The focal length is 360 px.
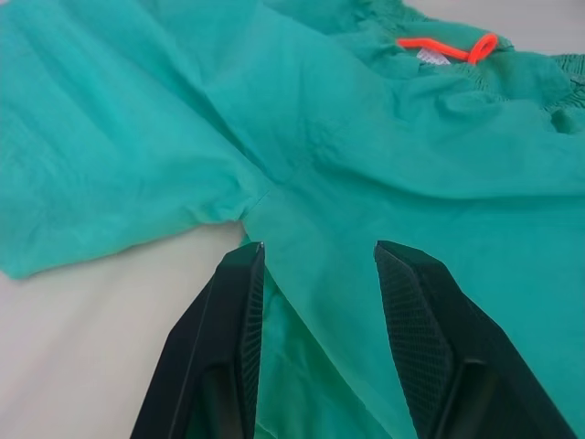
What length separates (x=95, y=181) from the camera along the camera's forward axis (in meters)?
0.18

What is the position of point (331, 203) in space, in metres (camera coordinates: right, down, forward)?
(0.020, -0.009, 0.189)

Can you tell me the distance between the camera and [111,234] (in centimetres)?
16.9

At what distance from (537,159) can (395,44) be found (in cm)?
12.4

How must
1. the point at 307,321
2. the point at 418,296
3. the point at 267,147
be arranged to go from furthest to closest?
the point at 267,147 > the point at 307,321 > the point at 418,296

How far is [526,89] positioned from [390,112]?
0.352 feet

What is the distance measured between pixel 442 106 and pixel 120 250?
0.20m

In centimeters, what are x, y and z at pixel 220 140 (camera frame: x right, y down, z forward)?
(-3.7, -4.0, 18.1)

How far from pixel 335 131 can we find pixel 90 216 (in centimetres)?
13.3

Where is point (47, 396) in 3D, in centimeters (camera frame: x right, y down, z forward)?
(-9.6, 6.9, 13.8)

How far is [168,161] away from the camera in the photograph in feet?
0.58

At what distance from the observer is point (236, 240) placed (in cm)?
17.6

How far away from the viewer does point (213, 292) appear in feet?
0.24

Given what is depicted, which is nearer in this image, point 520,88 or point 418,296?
point 418,296

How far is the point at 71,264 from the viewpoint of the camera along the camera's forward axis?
0.557ft

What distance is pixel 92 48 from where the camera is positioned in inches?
7.49

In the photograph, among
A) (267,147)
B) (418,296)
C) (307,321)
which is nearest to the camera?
(418,296)

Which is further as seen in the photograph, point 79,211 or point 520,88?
point 520,88

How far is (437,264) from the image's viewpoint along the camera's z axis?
0.08 m

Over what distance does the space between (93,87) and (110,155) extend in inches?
1.55

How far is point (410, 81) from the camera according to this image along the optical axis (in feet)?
0.76

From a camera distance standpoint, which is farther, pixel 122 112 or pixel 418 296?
pixel 122 112

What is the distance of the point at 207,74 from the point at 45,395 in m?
0.17
